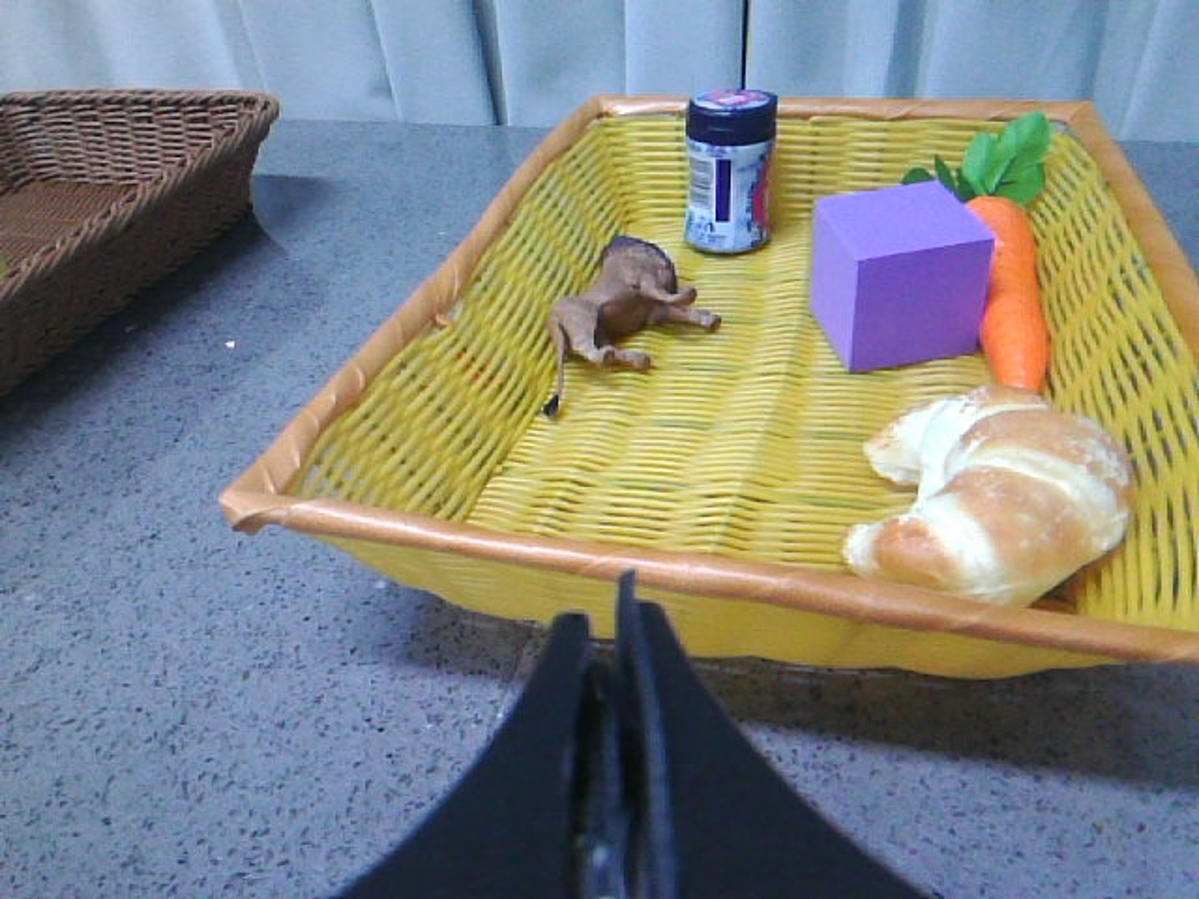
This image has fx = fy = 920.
Input: Was the camera aimed too far left to have the toy carrot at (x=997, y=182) centred?
Output: Yes.
Input: If the image were mistakenly rotated a full 360 degrees, which side of centre would the toy carrot land on, right or left?
Output: Right.
Input: If you moved straight from the lens to each object at the same pace, which trip, to the croissant or the toy carrot, would be quicker?
Output: The croissant.
